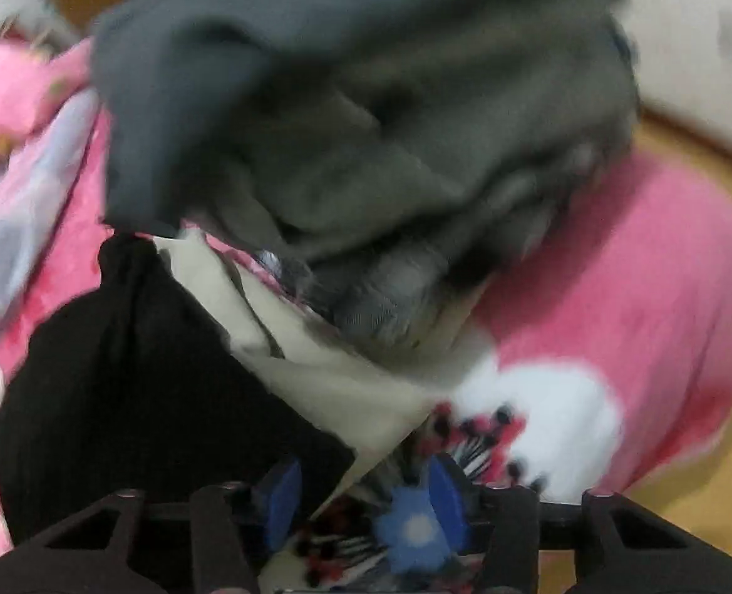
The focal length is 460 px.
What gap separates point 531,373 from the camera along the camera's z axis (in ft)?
0.725

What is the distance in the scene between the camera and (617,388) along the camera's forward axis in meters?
0.210

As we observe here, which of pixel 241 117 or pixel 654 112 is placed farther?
pixel 654 112

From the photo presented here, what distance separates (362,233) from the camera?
175 mm

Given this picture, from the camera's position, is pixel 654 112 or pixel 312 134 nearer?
pixel 312 134

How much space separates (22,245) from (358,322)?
0.527 meters

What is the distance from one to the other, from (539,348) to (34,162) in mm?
727

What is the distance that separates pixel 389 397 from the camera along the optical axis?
0.188 metres

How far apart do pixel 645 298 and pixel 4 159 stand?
1059 mm

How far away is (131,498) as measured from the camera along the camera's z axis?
7.9 centimetres

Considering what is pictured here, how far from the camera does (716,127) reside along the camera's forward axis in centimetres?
75.0

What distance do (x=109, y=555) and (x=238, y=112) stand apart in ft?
0.353

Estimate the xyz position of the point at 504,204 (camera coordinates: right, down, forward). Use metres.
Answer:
(0.060, -0.041, 0.197)

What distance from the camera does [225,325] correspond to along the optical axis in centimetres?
23.6

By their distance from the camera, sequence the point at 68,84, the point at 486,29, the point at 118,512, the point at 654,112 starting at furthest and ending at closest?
the point at 654,112
the point at 68,84
the point at 486,29
the point at 118,512

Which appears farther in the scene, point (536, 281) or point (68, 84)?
point (68, 84)

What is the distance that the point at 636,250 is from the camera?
0.231 metres

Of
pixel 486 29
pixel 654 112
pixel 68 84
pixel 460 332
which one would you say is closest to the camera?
pixel 486 29

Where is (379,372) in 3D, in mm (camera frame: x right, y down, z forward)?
(6, 33, 203)

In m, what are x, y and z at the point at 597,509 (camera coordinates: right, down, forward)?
(0.045, 0.039, 0.075)

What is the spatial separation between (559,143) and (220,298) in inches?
7.68

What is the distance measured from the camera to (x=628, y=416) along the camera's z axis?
0.680 ft

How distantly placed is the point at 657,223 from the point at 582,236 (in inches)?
2.02
